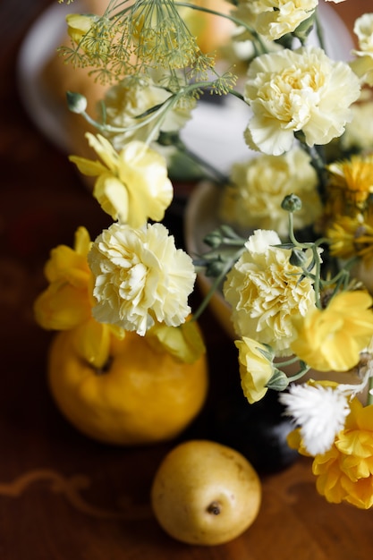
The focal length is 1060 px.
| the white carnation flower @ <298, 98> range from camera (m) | 0.552 |
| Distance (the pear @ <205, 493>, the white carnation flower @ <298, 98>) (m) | 0.250 |
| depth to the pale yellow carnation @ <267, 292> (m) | 0.562 |
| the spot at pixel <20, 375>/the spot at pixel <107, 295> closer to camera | spot at pixel <107, 295> |
